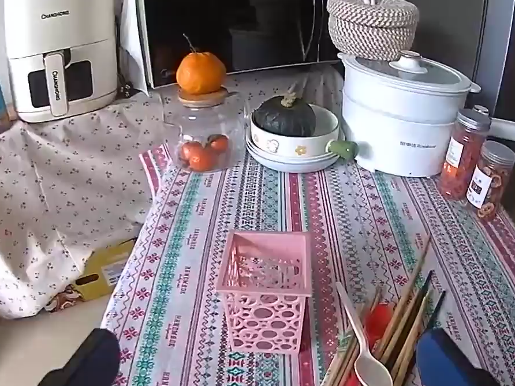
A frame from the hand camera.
How do the pink lattice basket and the white spoon compare, which is closer to the camera? Return JSON.
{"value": "white spoon"}
What's the actual width across the green squash, in centimeters? Return JSON.
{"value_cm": 10.2}
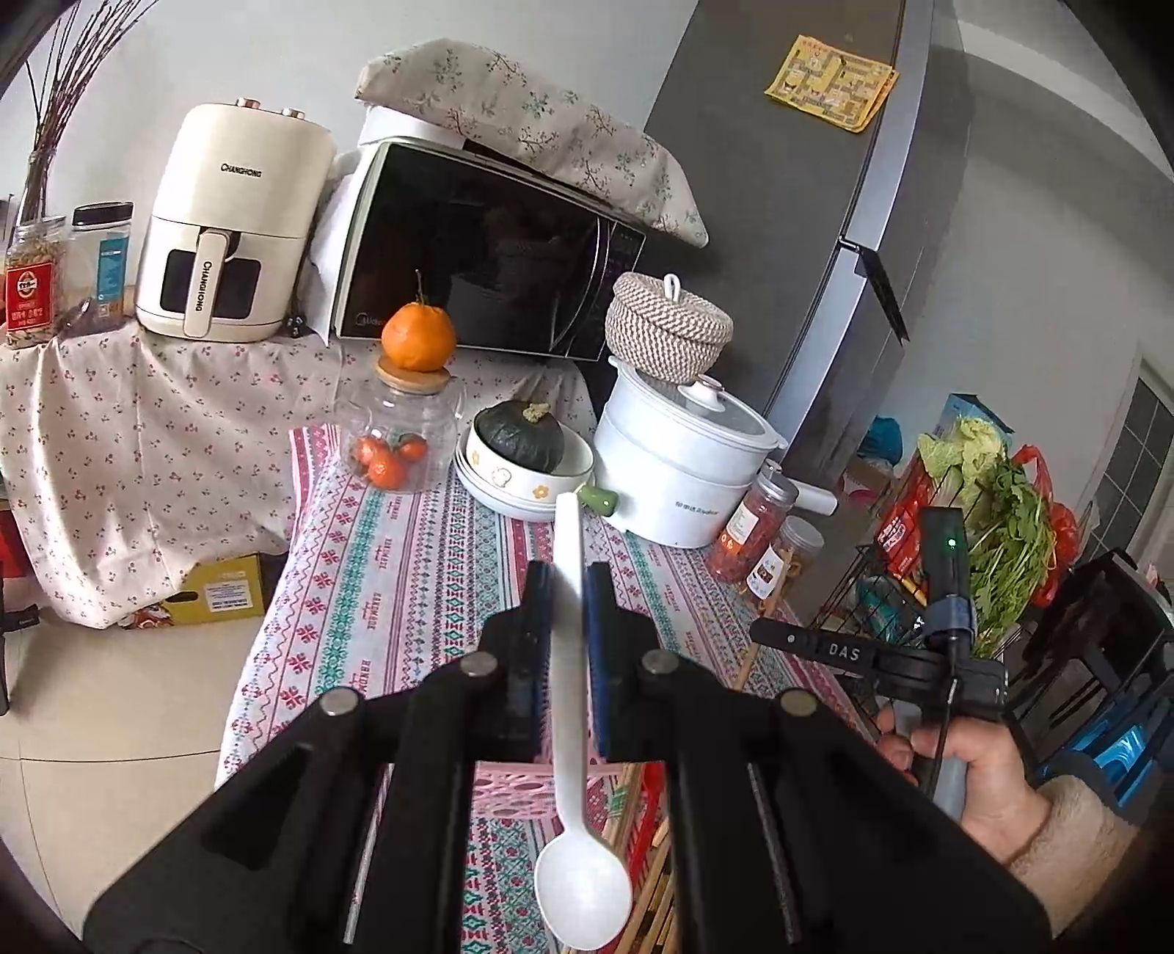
What's the actual width across the white pot at 682,452, in centimeters? Return JSON.
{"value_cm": 20.4}
